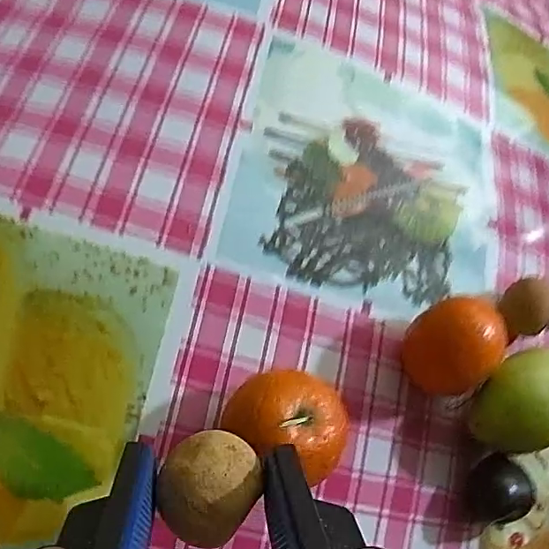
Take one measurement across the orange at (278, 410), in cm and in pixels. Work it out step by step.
Physical size ≈ 3.5 cm
Opposite edges: (238, 387), (344, 449)
Apparent size = sqrt((344 - 238)^2 + (449 - 387)^2) = 123 px
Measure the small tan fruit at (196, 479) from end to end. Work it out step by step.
Physical size ≈ 2.2 cm
Opposite edges: (165, 458), (247, 513)
Apparent size = sqrt((247 - 165)^2 + (513 - 458)^2) = 99 px
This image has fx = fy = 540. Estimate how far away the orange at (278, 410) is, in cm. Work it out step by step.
Distance = focal length * physical size / apparent size = 540 * 3.5 / 123 = 15.4 cm
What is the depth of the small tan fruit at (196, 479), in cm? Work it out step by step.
Distance = focal length * physical size / apparent size = 540 * 2.2 / 99 = 12.0 cm
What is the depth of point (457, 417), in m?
0.19
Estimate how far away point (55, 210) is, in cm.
17.7
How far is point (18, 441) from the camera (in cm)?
15.3
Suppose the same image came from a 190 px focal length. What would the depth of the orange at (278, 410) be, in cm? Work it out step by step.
Distance = focal length * physical size / apparent size = 190 * 3.5 / 123 = 5.4 cm
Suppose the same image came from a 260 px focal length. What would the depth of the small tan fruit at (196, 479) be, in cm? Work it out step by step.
Distance = focal length * physical size / apparent size = 260 * 2.2 / 99 = 5.8 cm
